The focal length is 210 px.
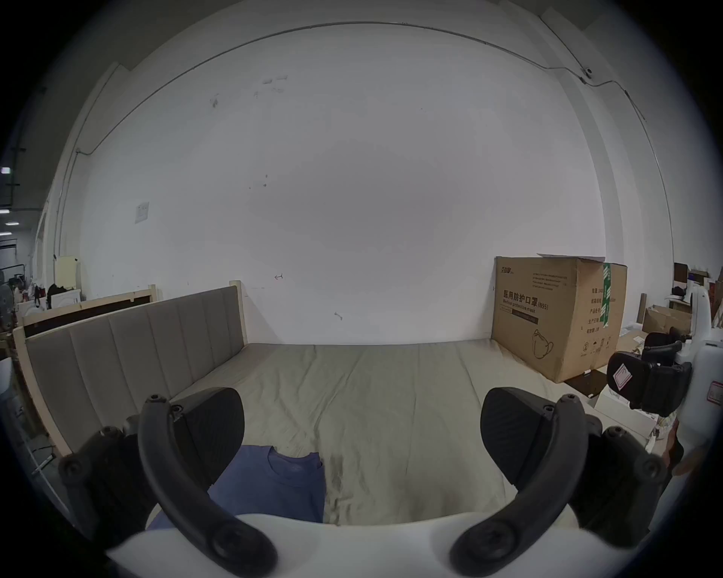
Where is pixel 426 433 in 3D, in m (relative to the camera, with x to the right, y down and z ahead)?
(0.176, 0.389, 0.479)

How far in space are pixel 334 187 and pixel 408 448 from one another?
118.2 cm

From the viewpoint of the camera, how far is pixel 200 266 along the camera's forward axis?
1135 mm

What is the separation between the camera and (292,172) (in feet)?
3.483

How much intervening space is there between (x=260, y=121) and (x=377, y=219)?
104.0cm

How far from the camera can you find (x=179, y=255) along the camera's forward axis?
1121 mm

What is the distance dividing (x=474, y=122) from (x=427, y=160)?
49.5 centimetres

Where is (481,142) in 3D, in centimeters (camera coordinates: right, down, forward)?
(75.1, -92.4, 99.6)

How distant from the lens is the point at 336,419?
0.556 metres

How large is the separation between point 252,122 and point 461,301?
1.746m

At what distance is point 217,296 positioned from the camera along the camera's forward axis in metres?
0.908

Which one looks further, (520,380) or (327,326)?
(327,326)

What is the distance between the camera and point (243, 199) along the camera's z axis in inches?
42.58

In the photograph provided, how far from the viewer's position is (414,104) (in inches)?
38.48

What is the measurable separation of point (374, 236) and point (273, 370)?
2.703 ft

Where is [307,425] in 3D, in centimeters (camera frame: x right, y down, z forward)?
(-15.7, 38.8, 52.3)

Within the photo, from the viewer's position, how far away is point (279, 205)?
3.576 ft

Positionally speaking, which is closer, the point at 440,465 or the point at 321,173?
the point at 440,465

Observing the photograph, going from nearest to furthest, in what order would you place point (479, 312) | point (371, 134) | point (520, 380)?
point (520, 380)
point (371, 134)
point (479, 312)

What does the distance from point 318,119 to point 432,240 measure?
100.5cm

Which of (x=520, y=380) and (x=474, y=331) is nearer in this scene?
(x=520, y=380)

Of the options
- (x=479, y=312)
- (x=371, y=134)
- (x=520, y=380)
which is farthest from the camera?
(x=479, y=312)

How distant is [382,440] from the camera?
468mm
